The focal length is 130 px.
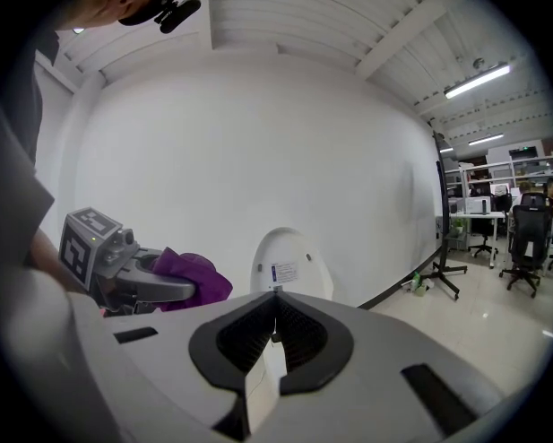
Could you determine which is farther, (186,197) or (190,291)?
(186,197)

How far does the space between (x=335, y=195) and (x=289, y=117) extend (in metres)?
0.684

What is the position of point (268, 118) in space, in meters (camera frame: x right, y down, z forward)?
(-0.057, -0.718, 0.810)

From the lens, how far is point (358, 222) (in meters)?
1.006

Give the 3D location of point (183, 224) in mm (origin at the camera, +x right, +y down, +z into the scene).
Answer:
(-484, 18, 626)

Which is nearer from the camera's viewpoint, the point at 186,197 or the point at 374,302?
the point at 186,197

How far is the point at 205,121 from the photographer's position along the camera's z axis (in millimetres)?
684

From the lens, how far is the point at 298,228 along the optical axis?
83.4 centimetres

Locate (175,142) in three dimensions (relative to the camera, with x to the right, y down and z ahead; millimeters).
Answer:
(-606, -470, 627)

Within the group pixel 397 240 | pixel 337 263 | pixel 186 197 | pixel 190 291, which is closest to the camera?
pixel 190 291

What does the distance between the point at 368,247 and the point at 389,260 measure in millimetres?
429

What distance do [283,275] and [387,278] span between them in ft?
4.170

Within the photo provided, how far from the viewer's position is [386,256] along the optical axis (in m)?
1.130

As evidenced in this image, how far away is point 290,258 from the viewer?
69.0 cm

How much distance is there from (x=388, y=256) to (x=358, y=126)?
54.23 inches

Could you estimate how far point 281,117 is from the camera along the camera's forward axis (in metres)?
0.843

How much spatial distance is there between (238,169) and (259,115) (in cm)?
45.0

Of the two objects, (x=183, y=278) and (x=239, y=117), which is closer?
(x=183, y=278)

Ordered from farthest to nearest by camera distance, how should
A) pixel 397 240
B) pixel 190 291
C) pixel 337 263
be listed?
pixel 397 240 → pixel 337 263 → pixel 190 291

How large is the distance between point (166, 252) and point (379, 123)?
2225 millimetres

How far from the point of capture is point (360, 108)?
1148mm

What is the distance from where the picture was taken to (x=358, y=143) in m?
1.066

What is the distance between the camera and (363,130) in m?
1.115
